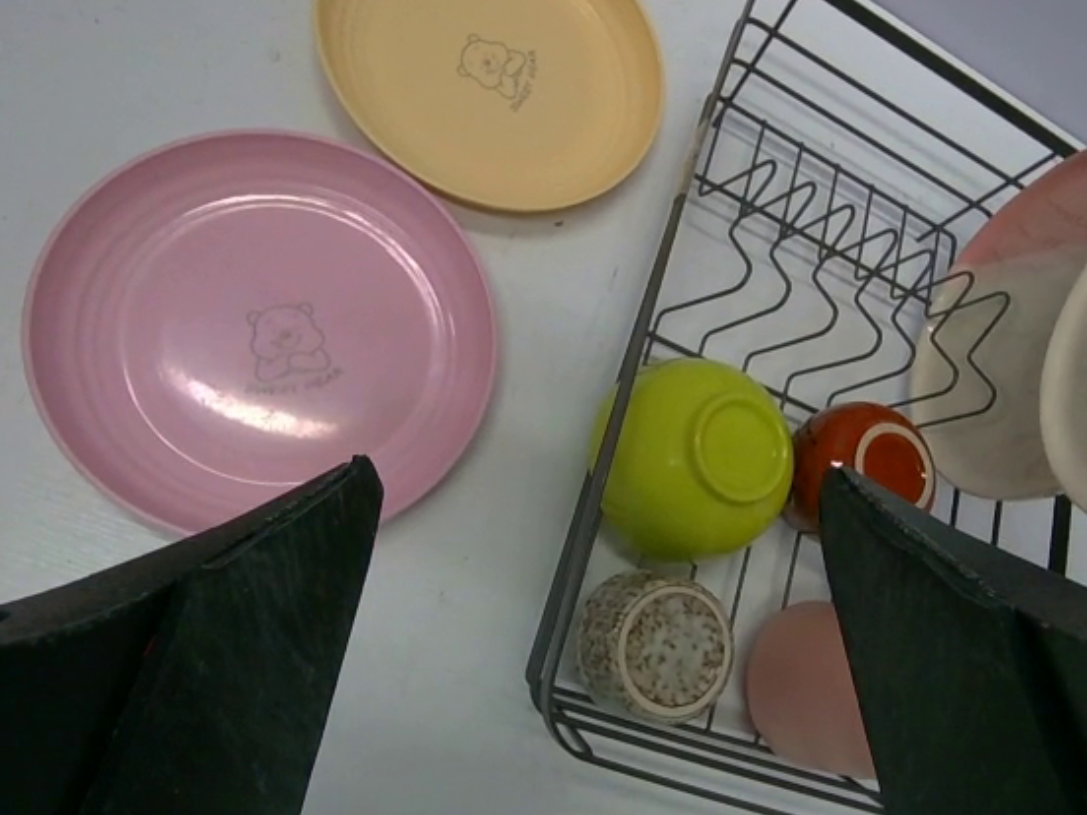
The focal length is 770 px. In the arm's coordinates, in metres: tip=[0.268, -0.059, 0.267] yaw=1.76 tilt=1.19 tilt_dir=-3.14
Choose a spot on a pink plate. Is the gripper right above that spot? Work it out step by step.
Pink plate: at (260, 310)
Going straight down, the gripper lands at: (397, 548)
Error right in the picture ≈ -0.075 m
Error up in the picture ≈ 0.110 m
Picture right, in the arm's axes = (cos(yaw), sin(yaw)) = (cos(1.76), sin(1.76)) = (-0.188, 0.982)
Picture up, in the arm's axes = (-sin(yaw), cos(yaw)) = (-0.982, -0.188)
Move = error right · picture right + error up · picture up = -0.075 · (-0.188, 0.982) + 0.110 · (-0.982, -0.188) = (-0.094, -0.094) m
New position = tip + move = (0.268, -0.059) + (-0.094, -0.094) = (0.174, -0.153) m
Distance to move = √((-0.094)² + (-0.094)²) = 0.133 m
Lined up (within 0.02 m)? 0.133 ≥ 0.02, so no
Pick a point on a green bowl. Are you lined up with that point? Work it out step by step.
Green bowl: at (698, 487)
Going straight down, the gripper lands at: (397, 548)
Error right in the picture ≈ 0.124 m
Error up in the picture ≈ 0.029 m
Picture right, in the arm's axes = (cos(yaw), sin(yaw)) = (cos(1.76), sin(1.76)) = (-0.188, 0.982)
Picture up, in the arm's axes = (-sin(yaw), cos(yaw)) = (-0.982, -0.188)
Move = error right · picture right + error up · picture up = 0.124 · (-0.188, 0.982) + 0.029 · (-0.982, -0.188) = (-0.052, 0.116) m
New position = tip + move = (0.268, -0.059) + (-0.052, 0.116) = (0.216, 0.057) m
Distance to move = √((-0.052)² + 0.116²) = 0.127 m
Lined up (within 0.02 m)? 0.127 ≥ 0.02, so no
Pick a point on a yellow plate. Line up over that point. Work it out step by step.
Yellow plate: at (487, 48)
Going straight down, the gripper lands at: (397, 548)
Error right in the picture ≈ 0.025 m
Error up in the picture ≈ 0.289 m
Picture right, in the arm's axes = (cos(yaw), sin(yaw)) = (cos(1.76), sin(1.76)) = (-0.188, 0.982)
Picture up, in the arm's axes = (-sin(yaw), cos(yaw)) = (-0.982, -0.188)
Move = error right · picture right + error up · picture up = 0.025 · (-0.188, 0.982) + 0.289 · (-0.982, -0.188) = (-0.288, -0.030) m
New position = tip + move = (0.268, -0.059) + (-0.288, -0.030) = (-0.020, -0.089) m
Distance to move = √((-0.288)² + (-0.030)²) = 0.290 m
Lined up before moving (within 0.02 m)? 0.290 ≥ 0.02, so no
